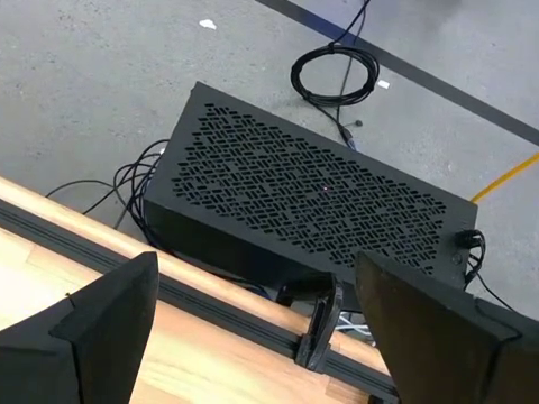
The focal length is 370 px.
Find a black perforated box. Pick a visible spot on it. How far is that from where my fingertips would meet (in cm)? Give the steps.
Where the fingertips would meet: pixel (255, 266), depth ≈ 10.9 cm
Black perforated box: pixel (310, 202), depth ≈ 65.4 cm
Ahead = object depth − fingertip depth = 65.4 − 10.9 = 54.5 cm
Right of the fingertips ≈ 15.2 cm
Down from the fingertips ≈ -2.2 cm
Total distance = √(ahead² + right² + down²) = √(54.5² + 15.2² + (-2.2)²) = 56.6 cm
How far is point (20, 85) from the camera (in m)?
1.215
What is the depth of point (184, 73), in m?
1.320
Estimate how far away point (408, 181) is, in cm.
69.6
